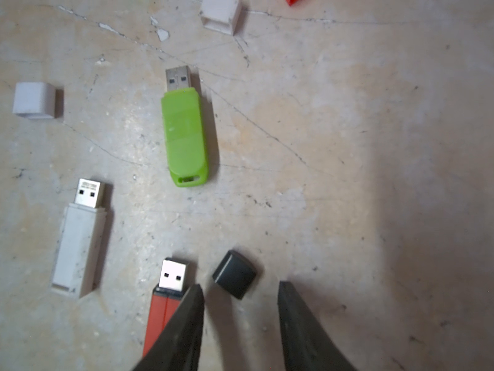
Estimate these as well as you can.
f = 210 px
Input: If the white drive at pixel (79, 247) had been mistakenly moved to exactly where the green drive at pixel (185, 135) is, which way would it need to go back in the image, left or right?
Output: Left.
Input: If the camera rolled a full turn around its lens axis, which side of the image would the white cover at pixel (35, 100) be on, left or right?
Output: Left.
Input: Starting above the white drive at pixel (79, 247), does the gripper need to move right in the image to reach the green drive at pixel (185, 135)?
Output: Yes.
